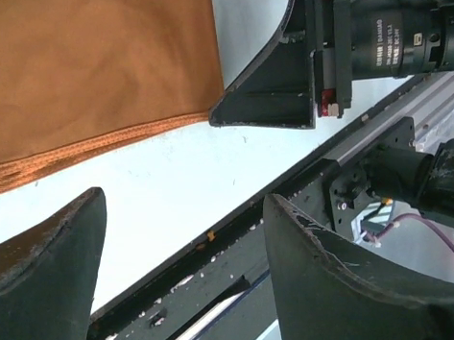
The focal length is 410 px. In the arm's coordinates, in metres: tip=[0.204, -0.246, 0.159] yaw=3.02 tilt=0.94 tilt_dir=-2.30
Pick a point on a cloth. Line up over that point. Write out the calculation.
Cloth: at (11, 36)
Going straight down, the gripper lands at: (42, 151)
Gap right in the picture ≈ -0.015 m
Gap up in the picture ≈ 0.072 m
Picture right, in the arm's axes = (cos(yaw), sin(yaw)) = (cos(3.02), sin(3.02)) = (-0.993, 0.121)
Picture up, in the arm's axes = (-sin(yaw), cos(yaw)) = (-0.121, -0.993)
Move = gap right · picture right + gap up · picture up = -0.015 · (-0.993, 0.121) + 0.072 · (-0.121, -0.993) = (0.006, -0.073) m
New position = tip + move = (0.204, -0.246) + (0.006, -0.073) = (0.210, -0.319) m
Distance to move = √(0.006² + (-0.073)²) = 0.073 m
Lined up to begin with (within 0.02 m)? 0.073 ≥ 0.02, so no
